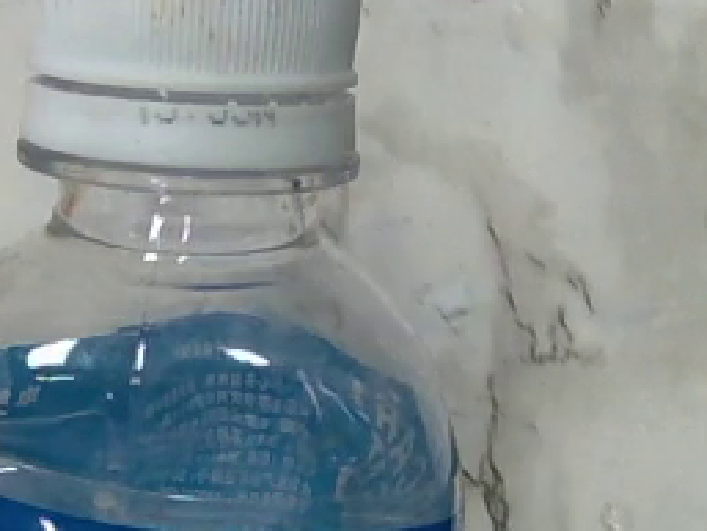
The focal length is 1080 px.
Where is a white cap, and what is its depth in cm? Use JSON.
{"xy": [207, 9], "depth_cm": 8.7}
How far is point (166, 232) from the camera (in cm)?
9.8
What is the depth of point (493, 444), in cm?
19.6
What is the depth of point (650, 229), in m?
0.19
